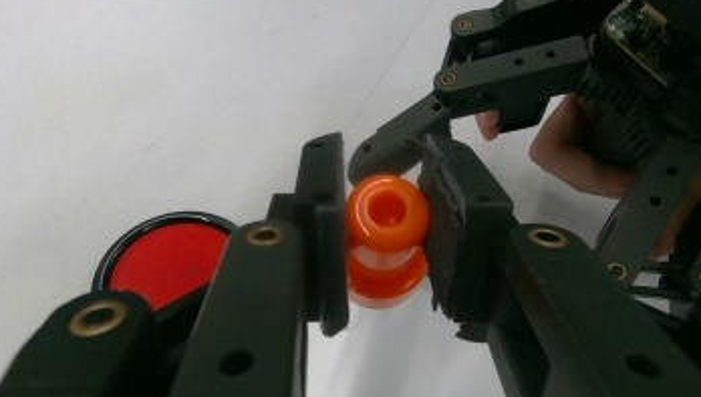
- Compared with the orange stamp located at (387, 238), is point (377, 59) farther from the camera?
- yes
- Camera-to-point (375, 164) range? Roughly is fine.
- 149 mm
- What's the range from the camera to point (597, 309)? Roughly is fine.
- 61 mm
